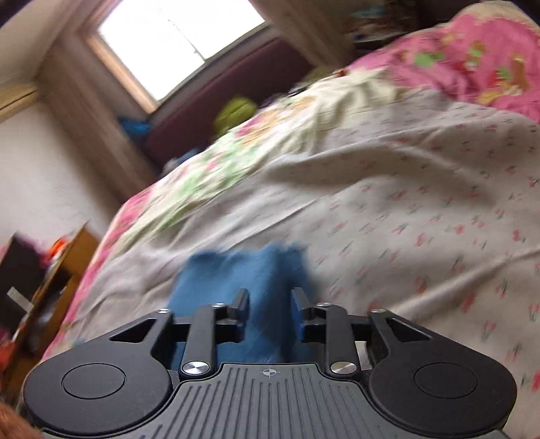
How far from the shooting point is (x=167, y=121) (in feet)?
6.467

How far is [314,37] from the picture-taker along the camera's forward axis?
1.311 m

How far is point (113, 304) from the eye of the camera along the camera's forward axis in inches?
19.25

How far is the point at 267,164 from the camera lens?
48.8cm

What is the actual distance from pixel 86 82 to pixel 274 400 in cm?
281.2

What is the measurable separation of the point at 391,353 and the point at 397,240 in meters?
0.167

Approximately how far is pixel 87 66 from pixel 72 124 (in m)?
0.621

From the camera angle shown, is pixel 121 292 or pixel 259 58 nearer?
pixel 121 292

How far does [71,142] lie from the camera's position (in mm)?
1843

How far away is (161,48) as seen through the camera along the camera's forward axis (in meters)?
1.724

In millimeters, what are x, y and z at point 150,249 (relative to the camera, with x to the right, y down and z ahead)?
(-303, 38, 584)

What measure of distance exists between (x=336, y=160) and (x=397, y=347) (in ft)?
1.013

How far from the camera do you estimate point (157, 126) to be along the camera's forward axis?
2.057 m

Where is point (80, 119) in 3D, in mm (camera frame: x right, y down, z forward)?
(-1877, -1127, 1762)

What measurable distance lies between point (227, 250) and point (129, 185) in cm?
225.6

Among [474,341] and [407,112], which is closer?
[474,341]

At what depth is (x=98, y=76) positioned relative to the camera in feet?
5.531

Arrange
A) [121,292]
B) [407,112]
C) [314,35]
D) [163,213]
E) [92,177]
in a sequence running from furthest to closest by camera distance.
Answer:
[92,177], [314,35], [163,213], [121,292], [407,112]

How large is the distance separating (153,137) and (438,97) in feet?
7.597

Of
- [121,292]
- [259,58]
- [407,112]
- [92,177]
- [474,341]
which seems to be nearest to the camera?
[474,341]

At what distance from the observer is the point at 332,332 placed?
7.5 centimetres

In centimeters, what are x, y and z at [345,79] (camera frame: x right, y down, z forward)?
(22.2, -46.2, 62.7)

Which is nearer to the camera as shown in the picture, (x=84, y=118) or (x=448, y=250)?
(x=448, y=250)
